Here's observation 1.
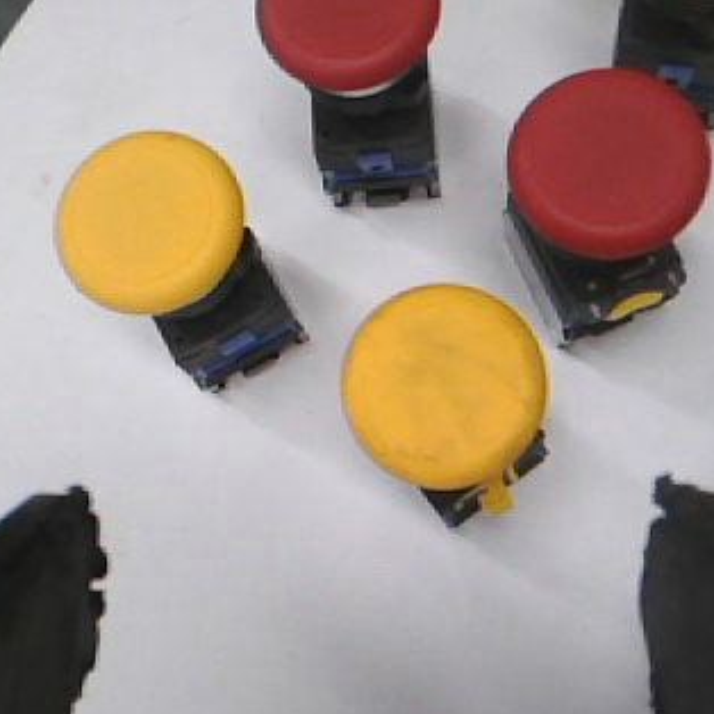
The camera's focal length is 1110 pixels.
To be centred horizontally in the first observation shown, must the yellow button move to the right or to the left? Right.
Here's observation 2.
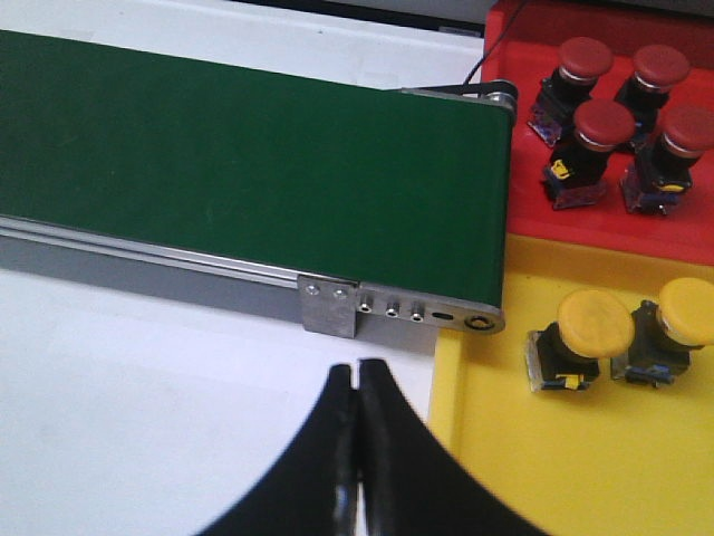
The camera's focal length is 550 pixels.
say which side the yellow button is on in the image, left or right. Right.
